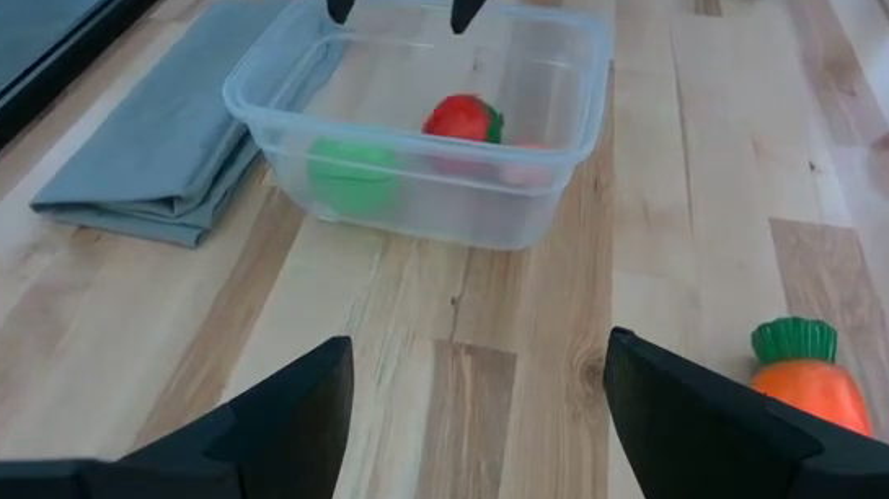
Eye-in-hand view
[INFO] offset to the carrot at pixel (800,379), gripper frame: right by 13.9 cm, down by 5.8 cm, forward by 8.5 cm
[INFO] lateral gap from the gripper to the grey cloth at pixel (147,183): left by 16.9 cm
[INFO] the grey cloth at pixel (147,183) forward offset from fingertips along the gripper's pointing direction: 20.0 cm
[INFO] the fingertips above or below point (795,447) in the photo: above
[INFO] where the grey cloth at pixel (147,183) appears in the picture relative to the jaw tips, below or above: above
